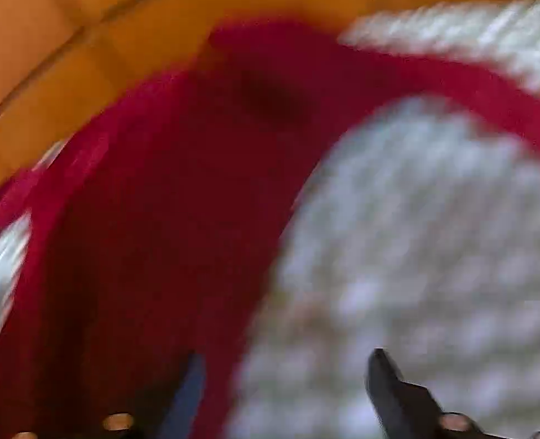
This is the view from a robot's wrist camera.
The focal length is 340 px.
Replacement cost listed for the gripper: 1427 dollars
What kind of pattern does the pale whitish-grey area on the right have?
Blurry rows of light and darker patches
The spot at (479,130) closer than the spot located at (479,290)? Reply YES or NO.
NO
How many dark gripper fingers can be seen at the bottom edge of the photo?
There are two dark gripper fingers at the bottom edge.
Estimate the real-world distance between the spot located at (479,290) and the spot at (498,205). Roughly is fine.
48 millimetres
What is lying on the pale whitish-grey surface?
A dark red cloth is lying on the pale surface.
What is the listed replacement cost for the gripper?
The listed replacement cost for the gripper is 1427 dollars.
